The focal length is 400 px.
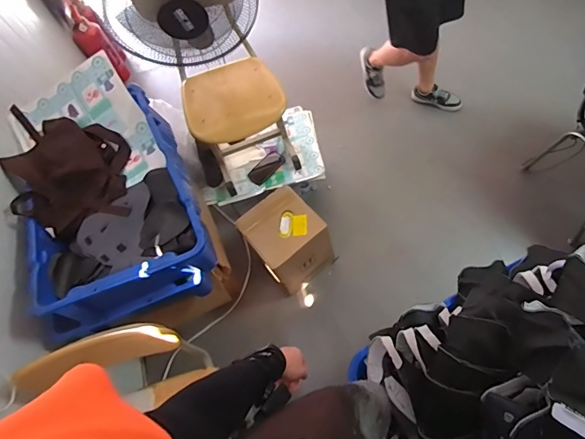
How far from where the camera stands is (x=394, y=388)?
1.09m

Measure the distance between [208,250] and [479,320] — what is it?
732 millimetres

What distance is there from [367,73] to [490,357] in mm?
1562

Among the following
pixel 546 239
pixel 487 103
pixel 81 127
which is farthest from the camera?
pixel 487 103

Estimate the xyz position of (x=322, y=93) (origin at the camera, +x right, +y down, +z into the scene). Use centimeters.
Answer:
(20.1, -80.0, 244.7)

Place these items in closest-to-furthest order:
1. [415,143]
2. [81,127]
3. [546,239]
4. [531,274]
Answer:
[531,274], [81,127], [546,239], [415,143]

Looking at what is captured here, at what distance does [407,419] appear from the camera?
107.1 centimetres

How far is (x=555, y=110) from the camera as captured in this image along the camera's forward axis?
1.68 m

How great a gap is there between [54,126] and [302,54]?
1.59m

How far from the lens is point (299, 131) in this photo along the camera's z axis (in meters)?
1.80

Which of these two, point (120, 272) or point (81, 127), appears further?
point (81, 127)

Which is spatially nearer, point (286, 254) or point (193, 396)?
point (193, 396)

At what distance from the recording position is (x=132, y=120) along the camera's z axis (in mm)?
1347

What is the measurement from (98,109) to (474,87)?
169.4 cm

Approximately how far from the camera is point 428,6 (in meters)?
1.38

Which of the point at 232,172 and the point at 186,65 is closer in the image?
the point at 186,65

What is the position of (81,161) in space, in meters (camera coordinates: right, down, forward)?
(-0.643, -0.187, 1.337)

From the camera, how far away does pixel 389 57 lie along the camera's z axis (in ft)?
5.59

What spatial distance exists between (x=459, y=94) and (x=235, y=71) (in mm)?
1204

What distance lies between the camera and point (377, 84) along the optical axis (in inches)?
77.38

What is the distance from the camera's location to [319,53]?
8.054 feet

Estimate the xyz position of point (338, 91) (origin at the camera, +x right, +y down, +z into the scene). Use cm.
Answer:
(29.3, -80.2, 240.4)

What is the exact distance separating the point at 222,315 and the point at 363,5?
1.92m
